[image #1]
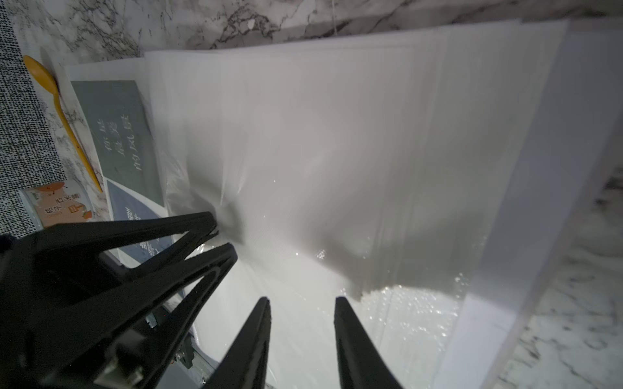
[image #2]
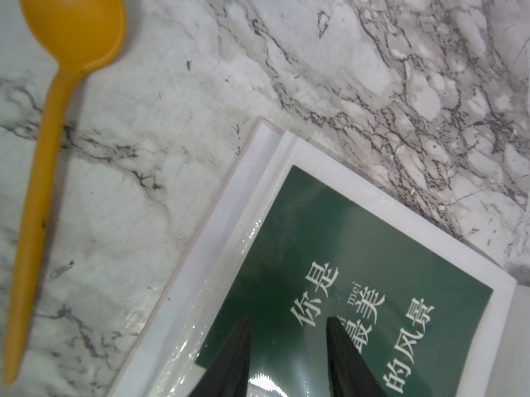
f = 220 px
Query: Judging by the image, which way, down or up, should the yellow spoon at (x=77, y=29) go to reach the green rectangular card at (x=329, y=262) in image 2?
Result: down
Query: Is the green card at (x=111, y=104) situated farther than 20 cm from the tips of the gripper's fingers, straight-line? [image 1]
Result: yes
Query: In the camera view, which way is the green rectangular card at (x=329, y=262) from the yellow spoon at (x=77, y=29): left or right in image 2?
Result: right
